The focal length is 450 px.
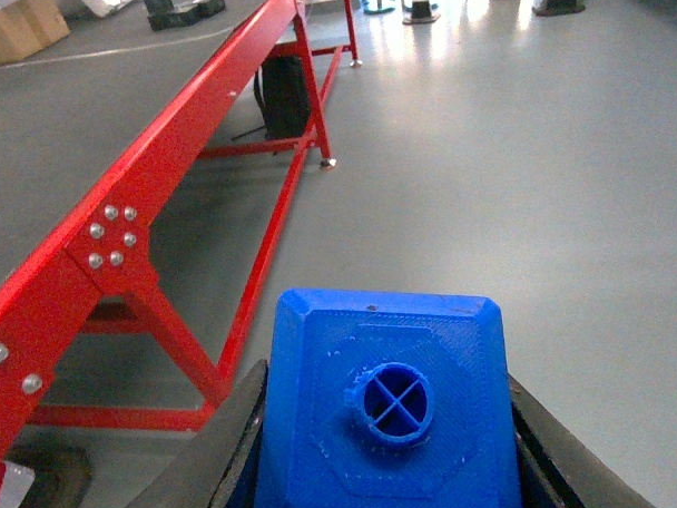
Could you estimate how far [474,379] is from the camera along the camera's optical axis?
0.240 feet

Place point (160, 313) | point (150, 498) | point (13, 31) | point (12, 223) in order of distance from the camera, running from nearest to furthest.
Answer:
point (150, 498) → point (12, 223) → point (160, 313) → point (13, 31)

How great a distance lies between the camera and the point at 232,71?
1.115m

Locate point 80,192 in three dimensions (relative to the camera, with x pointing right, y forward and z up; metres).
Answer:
(-0.358, 0.629, 0.086)

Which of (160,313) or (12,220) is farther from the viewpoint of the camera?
(160,313)

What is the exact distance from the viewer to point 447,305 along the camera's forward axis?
0.257 ft

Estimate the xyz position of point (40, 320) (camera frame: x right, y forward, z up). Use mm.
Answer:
(-346, 523, -77)

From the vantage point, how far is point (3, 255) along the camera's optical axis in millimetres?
538

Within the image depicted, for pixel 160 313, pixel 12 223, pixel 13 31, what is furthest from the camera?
pixel 13 31

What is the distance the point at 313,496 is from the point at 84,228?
63.0 cm

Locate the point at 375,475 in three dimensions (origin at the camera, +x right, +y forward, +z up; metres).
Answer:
(0.006, 0.067, -0.034)

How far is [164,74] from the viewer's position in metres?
0.985

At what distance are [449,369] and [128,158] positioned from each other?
0.757 meters

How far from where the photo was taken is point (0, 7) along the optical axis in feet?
4.243

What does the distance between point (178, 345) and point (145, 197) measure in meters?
0.271

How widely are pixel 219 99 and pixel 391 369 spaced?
42.11 inches

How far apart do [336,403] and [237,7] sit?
1559 millimetres

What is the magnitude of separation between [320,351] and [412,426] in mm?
19

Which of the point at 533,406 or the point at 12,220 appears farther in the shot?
the point at 12,220

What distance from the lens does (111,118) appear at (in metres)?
0.837

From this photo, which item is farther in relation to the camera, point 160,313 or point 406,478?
point 160,313

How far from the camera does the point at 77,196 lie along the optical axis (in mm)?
619

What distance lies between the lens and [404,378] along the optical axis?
0.072 m
